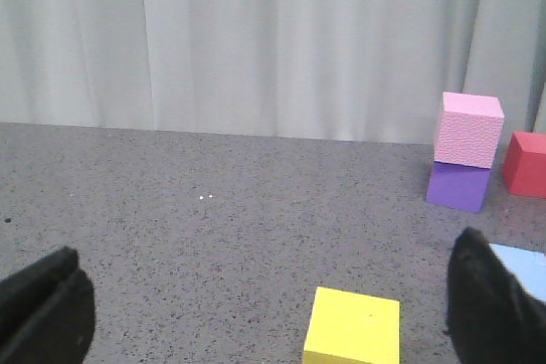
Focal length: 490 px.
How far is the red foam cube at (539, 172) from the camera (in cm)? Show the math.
True size ≈ 7.7 cm
Edges: (536, 196), (544, 134)
Size in the image = √((544 - 536)² + (196 - 134)²) = 63 px
Depth = focal length × true size / size in the image = 490 × 7.7 / 63 = 59.9 cm
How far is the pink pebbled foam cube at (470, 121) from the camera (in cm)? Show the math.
True size ≈ 8.0 cm
Edges: (464, 164), (474, 95)
Size in the image = √((474 - 464)² + (164 - 95)²) = 70 px
Depth = focal length × true size / size in the image = 490 × 8.0 / 70 = 56.0 cm
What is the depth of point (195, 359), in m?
0.379
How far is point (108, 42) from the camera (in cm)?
68.3
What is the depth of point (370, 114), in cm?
71.5
